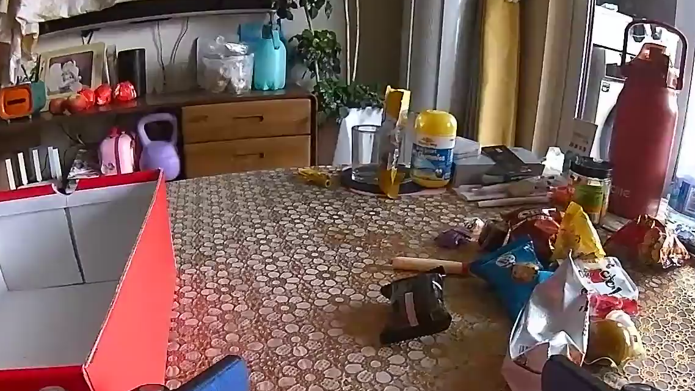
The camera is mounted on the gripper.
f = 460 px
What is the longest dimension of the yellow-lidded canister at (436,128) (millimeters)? Somewhere around 112 millimeters.
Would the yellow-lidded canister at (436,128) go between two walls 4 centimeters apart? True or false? false
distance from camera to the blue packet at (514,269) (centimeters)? Somewhere near 38.9 centimeters.
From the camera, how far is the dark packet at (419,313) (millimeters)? It's roughly 337 millimeters from the lens.
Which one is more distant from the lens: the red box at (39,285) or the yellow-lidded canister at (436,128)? The yellow-lidded canister is farther.
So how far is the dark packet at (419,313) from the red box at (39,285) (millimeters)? Straight line: 363 millimeters.
